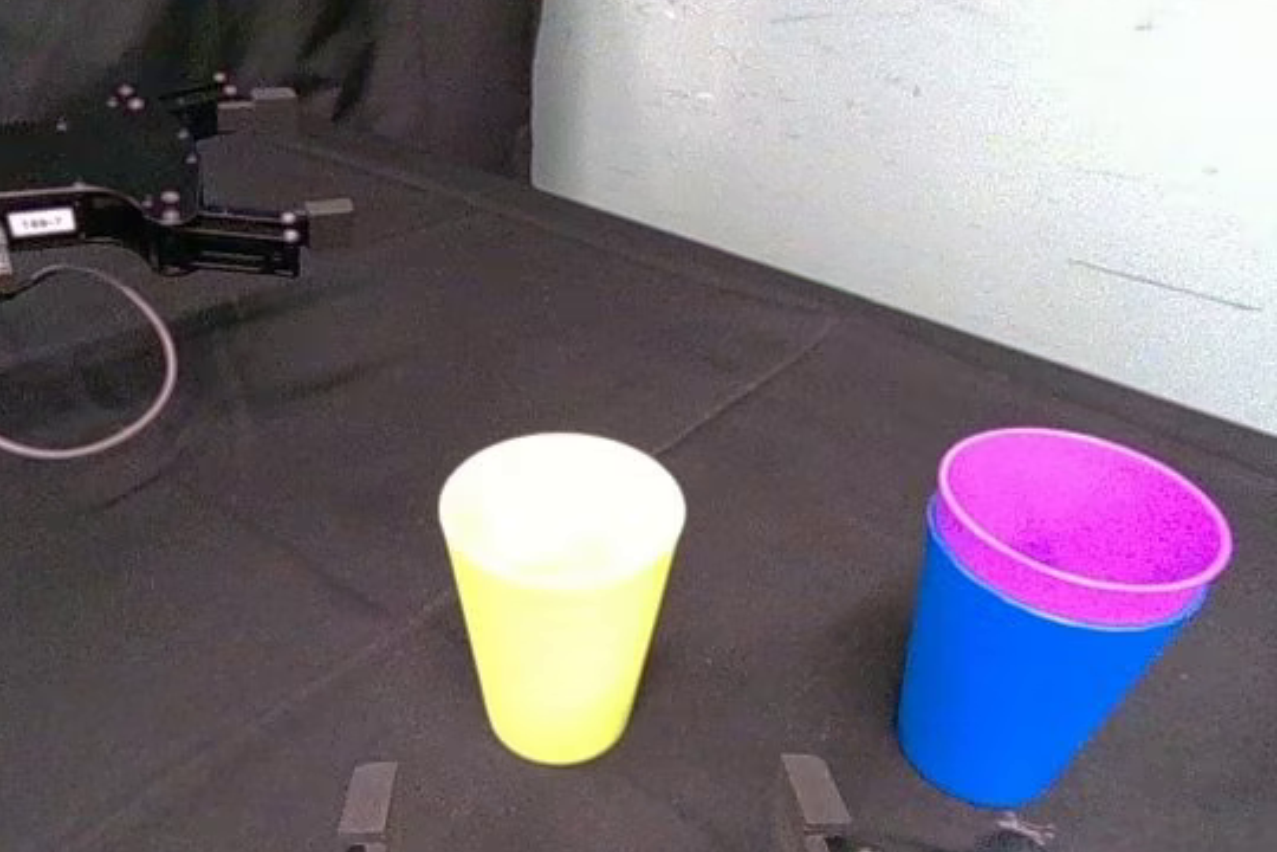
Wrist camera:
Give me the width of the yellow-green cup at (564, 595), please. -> I'd estimate 5.6 centimetres.
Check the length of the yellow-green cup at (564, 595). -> Approximately 9.4 centimetres.
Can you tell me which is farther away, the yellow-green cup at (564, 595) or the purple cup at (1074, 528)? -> The purple cup is deeper.
